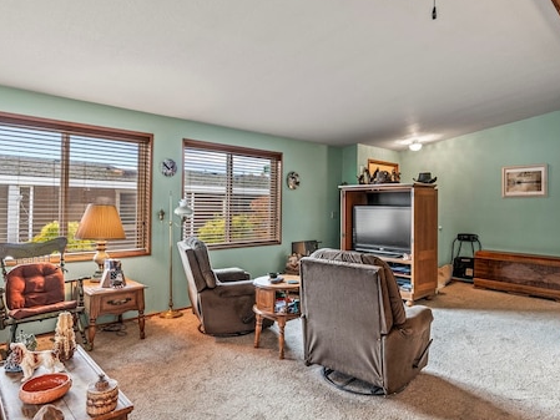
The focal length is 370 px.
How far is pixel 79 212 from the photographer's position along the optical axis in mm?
3883

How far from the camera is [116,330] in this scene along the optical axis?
3.77m

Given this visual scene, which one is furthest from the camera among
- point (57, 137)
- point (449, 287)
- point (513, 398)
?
point (449, 287)

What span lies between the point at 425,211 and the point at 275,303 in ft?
9.89

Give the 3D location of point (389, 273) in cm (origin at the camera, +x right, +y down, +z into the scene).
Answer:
(73, 42, 247)

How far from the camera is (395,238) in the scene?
5.46m

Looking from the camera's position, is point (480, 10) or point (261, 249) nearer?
point (480, 10)

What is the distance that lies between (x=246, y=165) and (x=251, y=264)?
1.47 metres

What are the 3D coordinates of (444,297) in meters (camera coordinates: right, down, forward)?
(2.41, 1.28, 5.44)

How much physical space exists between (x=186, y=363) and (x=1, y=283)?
1903mm

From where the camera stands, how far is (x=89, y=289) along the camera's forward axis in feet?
11.1

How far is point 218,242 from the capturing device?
16.7 feet

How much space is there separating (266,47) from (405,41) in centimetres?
115

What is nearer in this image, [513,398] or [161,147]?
[513,398]

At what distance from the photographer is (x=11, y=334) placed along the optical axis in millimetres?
3020

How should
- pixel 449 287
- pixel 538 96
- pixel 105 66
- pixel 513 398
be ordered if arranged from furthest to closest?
pixel 449 287 > pixel 538 96 > pixel 105 66 > pixel 513 398

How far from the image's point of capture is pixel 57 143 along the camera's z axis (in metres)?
3.75

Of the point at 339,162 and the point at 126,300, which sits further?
the point at 339,162

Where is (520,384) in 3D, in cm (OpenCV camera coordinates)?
(178, 129, 276)

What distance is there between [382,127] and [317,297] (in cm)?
357

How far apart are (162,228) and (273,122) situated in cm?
200

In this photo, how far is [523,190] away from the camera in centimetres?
593

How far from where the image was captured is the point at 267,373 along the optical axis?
9.42 feet
